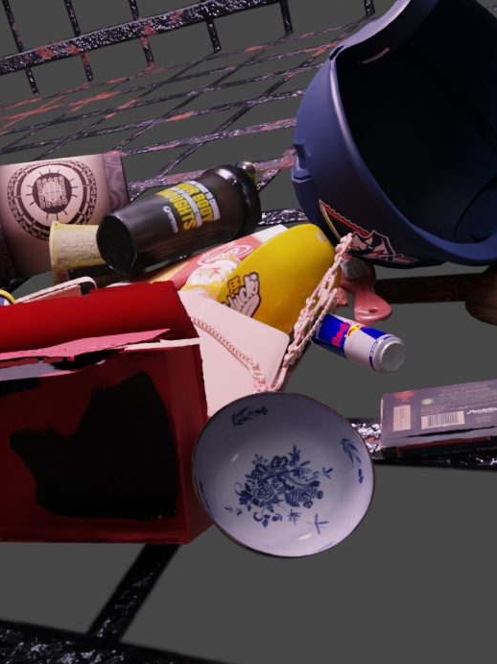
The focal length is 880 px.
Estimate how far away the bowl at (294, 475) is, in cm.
56.9
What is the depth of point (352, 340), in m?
0.730
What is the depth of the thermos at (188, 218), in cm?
104.0
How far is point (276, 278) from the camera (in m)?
0.772
